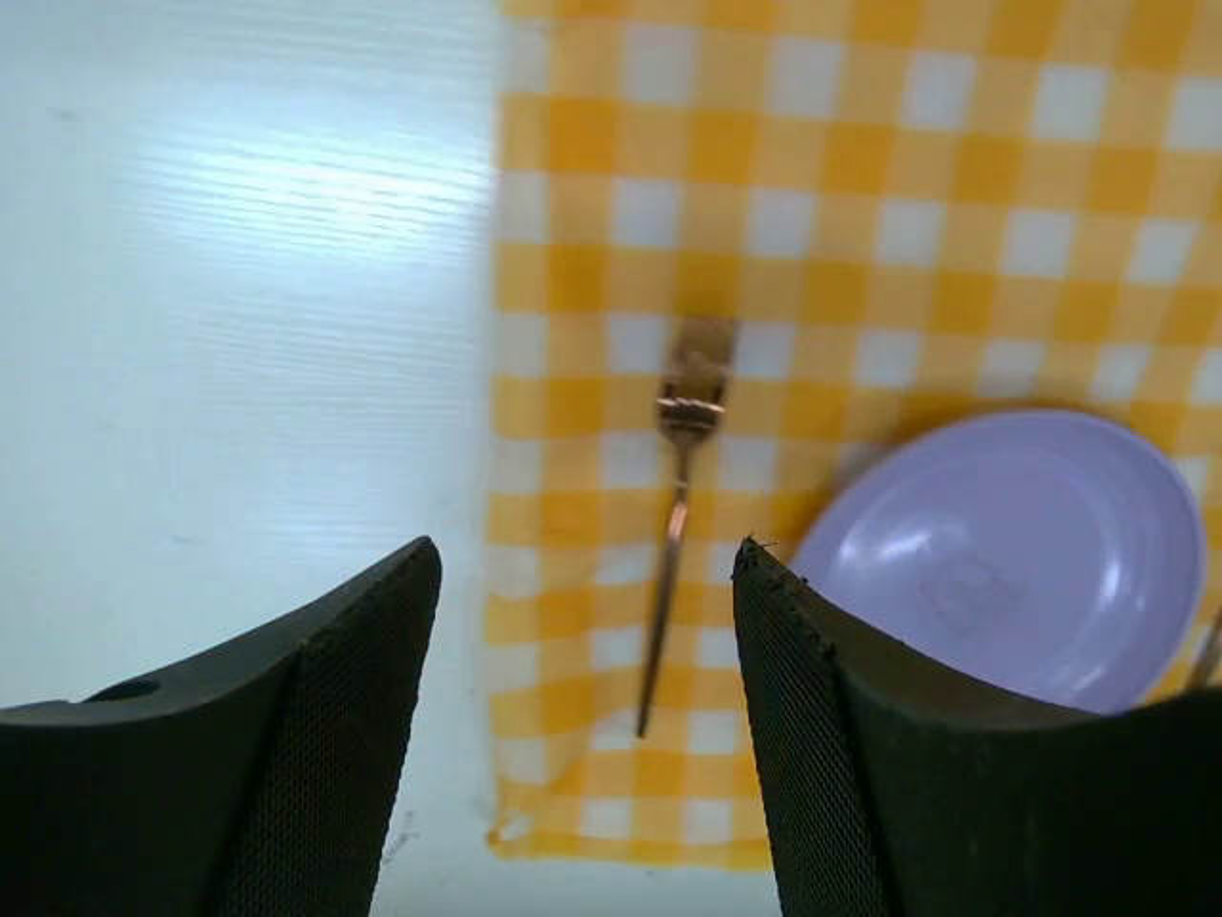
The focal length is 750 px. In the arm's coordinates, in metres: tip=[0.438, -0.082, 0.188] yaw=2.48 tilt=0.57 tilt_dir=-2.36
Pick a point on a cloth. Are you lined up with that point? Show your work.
Cloth: pixel (948, 205)
Spot straight below the gripper: (565, 379)
Offset right in the image ≈ 0.148 m
Offset up in the image ≈ 0.068 m
Image right, in the arm's axes = (cos(yaw), sin(yaw)) = (cos(2.48), sin(2.48)) = (-0.789, 0.614)
Image up, in the arm's axes = (-sin(yaw), cos(yaw)) = (-0.614, -0.789)
Move = offset right × image right + offset up × image up = 0.148 × (-0.789, 0.614) + 0.068 × (-0.614, -0.789) = (-0.159, 0.037) m
Target = tip + move = (0.438, -0.082) + (-0.159, 0.037) = (0.279, -0.045) m
Distance to move = √((-0.159)² + 0.037²) = 0.163 m
Lined up (within 0.02 m)? 0.163 ≥ 0.02, so no
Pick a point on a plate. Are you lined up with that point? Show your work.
Plate: pixel (1024, 545)
Spot straight below the gripper: (565, 379)
Offset right in the image ≈ 0.212 m
Offset up in the image ≈ -0.080 m
Image right, in the arm's axes = (cos(yaw), sin(yaw)) = (cos(2.48), sin(2.48)) = (-0.789, 0.614)
Image up, in the arm's axes = (-sin(yaw), cos(yaw)) = (-0.614, -0.789)
Move = offset right × image right + offset up × image up = 0.212 × (-0.789, 0.614) + (-0.080) × (-0.614, -0.789) = (-0.118, 0.193) m
Target = tip + move = (0.438, -0.082) + (-0.118, 0.193) = (0.320, 0.111) m
Distance to move = √((-0.118)² + 0.193²) = 0.226 m
Lined up (within 0.02 m)? 0.226 ≥ 0.02, so no
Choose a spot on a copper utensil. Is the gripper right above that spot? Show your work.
Copper utensil: pixel (697, 367)
Spot straight below the gripper: (565, 379)
Offset right in the image ≈ 0.054 m
Offset up in the image ≈ 0.004 m
Image right, in the arm's axes = (cos(yaw), sin(yaw)) = (cos(2.48), sin(2.48)) = (-0.789, 0.614)
Image up, in the arm's axes = (-sin(yaw), cos(yaw)) = (-0.614, -0.789)
Move = offset right × image right + offset up × image up = 0.054 × (-0.789, 0.614) + 0.004 × (-0.614, -0.789) = (-0.045, 0.030) m
Target = tip + move = (0.438, -0.082) + (-0.045, 0.030) = (0.393, -0.052) m
Distance to move = √((-0.045)² + 0.030²) = 0.054 m
Lined up (within 0.02 m)? 0.054 ≥ 0.02, so no
